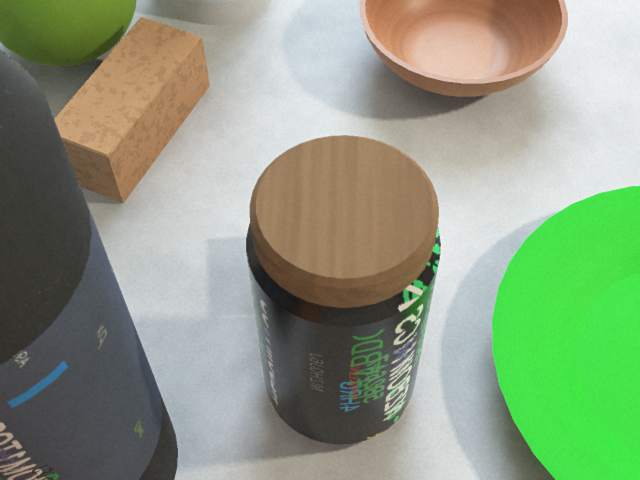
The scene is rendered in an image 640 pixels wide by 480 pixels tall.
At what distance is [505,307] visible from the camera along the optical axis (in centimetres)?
35.4

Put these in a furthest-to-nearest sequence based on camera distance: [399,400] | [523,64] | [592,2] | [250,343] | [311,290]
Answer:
[592,2], [523,64], [250,343], [399,400], [311,290]

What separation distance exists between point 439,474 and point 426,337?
59 millimetres

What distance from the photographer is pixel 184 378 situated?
1.166ft

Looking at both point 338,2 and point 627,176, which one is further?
point 338,2

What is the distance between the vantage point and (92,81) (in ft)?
1.319

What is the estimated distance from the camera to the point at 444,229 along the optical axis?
15.61 inches

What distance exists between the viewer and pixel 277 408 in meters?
0.334

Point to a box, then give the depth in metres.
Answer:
(132, 107), 0.393 metres

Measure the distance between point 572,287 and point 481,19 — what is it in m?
0.174

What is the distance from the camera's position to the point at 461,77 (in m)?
0.445

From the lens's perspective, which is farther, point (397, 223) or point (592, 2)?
point (592, 2)

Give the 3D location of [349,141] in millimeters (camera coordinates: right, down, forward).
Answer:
(9, -31, 268)

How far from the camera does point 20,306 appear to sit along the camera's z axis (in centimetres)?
18.6

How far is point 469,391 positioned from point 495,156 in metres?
0.127

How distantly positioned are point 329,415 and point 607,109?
231mm

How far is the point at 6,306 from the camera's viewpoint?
0.598ft

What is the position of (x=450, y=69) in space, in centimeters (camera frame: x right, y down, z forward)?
(6.8, -8.9, 44.9)
